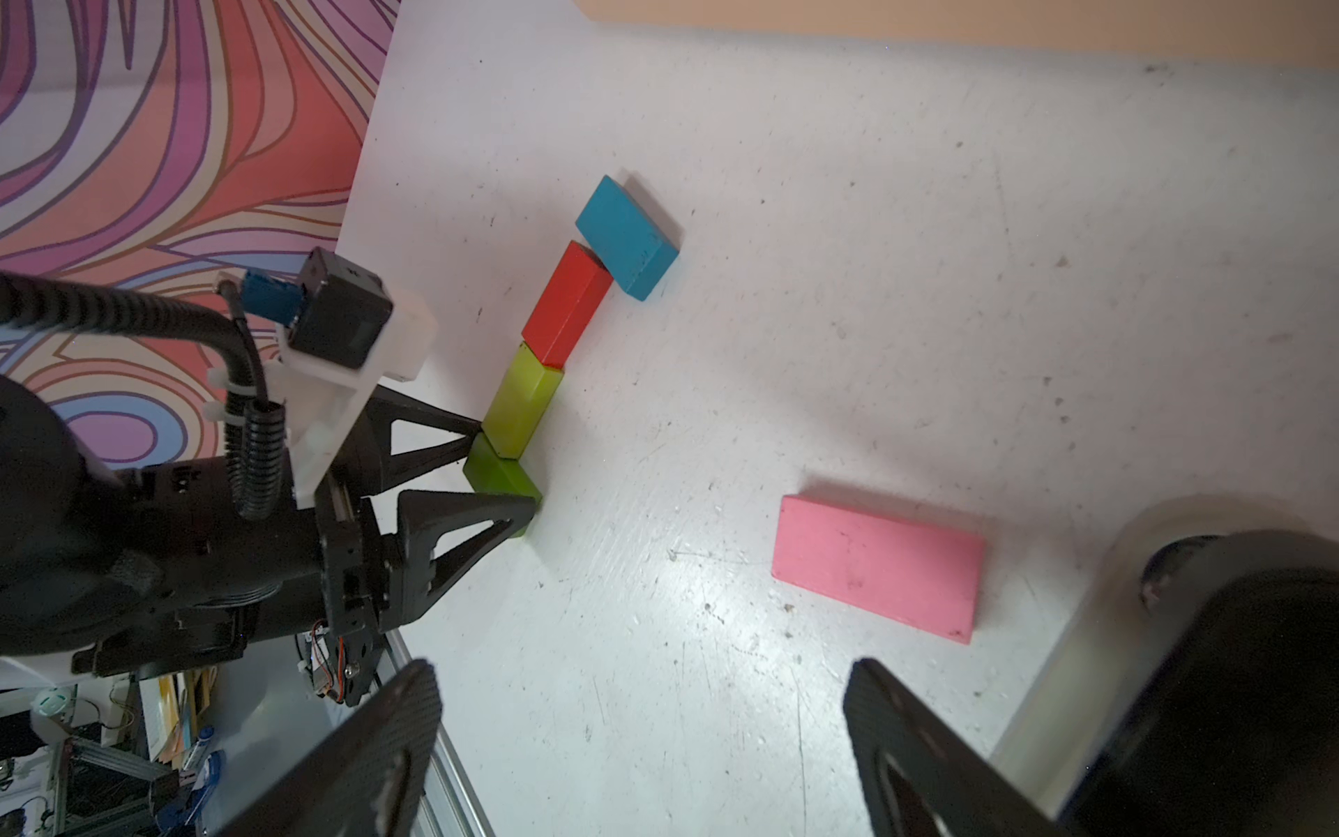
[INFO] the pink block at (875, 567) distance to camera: 15.1 cm
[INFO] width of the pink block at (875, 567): 2.9 cm
